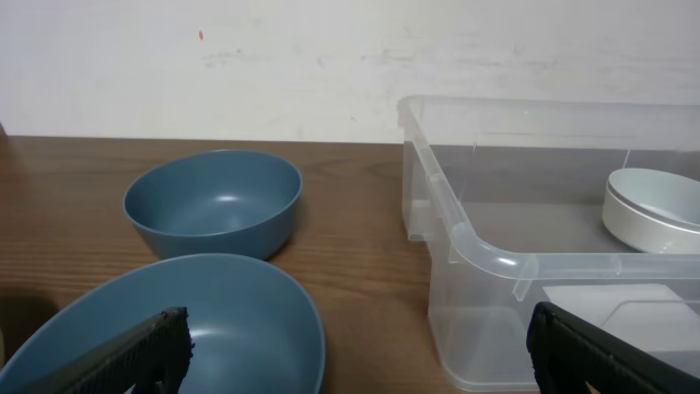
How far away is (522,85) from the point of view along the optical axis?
1.824ft

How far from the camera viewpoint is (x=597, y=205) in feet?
1.488

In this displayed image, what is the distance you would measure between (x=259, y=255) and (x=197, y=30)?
381 mm

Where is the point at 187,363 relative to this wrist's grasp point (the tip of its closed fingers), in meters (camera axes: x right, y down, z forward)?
(-0.045, 0.013, 0.003)

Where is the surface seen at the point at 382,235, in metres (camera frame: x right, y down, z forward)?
(0.033, 0.041, 0.389)

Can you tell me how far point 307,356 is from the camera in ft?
0.734

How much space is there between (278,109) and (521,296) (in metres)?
0.490

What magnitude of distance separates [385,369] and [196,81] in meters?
0.504

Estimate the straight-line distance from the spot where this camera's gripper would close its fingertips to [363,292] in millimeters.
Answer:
227

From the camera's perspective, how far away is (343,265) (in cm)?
34.5

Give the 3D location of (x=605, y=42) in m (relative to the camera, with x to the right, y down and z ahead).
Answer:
(0.375, -0.231, 0.520)

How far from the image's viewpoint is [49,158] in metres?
0.516

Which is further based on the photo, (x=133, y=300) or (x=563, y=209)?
(x=563, y=209)

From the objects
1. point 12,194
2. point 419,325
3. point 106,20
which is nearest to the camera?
point 419,325

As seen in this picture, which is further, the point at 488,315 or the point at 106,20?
the point at 106,20

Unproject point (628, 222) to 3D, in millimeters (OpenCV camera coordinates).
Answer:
(283, 25, 360)

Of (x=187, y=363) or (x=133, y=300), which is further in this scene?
(x=133, y=300)

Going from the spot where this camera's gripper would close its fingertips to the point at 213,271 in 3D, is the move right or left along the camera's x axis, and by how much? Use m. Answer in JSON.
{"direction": "left", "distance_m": 0.100}

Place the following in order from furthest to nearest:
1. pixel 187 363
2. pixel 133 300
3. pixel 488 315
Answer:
1. pixel 133 300
2. pixel 488 315
3. pixel 187 363

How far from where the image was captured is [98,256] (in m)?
0.342

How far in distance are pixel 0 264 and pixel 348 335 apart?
33.2 cm

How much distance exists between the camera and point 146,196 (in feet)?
1.117

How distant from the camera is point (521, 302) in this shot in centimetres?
18.2

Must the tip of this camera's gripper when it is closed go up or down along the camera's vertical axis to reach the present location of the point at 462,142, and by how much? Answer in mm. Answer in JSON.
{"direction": "up", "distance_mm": 96}

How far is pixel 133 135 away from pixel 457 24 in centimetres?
54.9

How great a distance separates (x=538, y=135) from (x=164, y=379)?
1.396 ft

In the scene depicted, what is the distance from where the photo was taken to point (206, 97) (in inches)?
22.27
